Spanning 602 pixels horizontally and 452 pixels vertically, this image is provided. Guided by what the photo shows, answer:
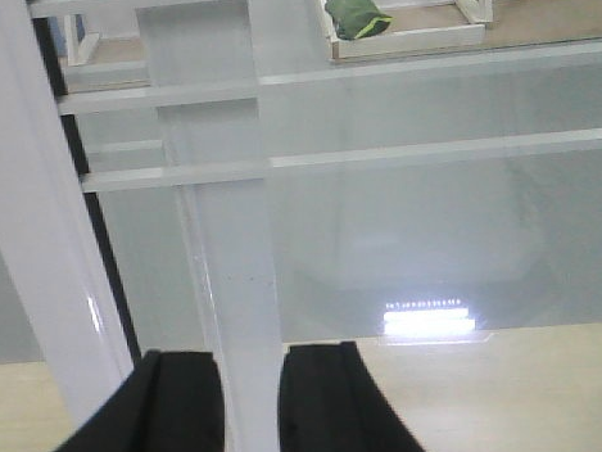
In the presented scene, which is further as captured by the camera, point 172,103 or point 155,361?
point 172,103

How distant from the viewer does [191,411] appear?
97 mm

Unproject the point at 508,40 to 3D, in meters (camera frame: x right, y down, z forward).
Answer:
(0.131, -0.118, 0.419)

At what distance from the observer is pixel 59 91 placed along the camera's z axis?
42.8 centimetres

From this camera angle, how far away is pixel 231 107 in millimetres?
443

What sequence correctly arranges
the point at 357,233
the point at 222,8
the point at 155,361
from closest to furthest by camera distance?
the point at 155,361
the point at 222,8
the point at 357,233

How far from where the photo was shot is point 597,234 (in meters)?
0.533

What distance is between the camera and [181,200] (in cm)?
48.5

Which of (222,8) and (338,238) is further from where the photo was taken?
(338,238)

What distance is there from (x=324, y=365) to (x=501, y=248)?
467 millimetres

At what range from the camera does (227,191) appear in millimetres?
484

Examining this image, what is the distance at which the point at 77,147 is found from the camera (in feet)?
1.500

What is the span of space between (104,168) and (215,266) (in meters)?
0.120

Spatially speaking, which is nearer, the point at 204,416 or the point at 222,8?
the point at 204,416

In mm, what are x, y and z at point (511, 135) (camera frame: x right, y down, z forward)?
(146, -63, 460)

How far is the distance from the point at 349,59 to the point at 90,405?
42.9 centimetres

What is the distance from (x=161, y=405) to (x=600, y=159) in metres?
0.455

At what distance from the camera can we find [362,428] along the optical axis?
90 millimetres

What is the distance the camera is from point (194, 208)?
0.490 metres

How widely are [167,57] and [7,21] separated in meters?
0.101

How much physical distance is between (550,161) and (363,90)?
14.8 cm

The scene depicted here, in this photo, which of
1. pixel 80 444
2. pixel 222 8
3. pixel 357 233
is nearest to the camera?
pixel 80 444

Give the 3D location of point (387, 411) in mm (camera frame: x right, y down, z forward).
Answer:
(13, 28, 97)
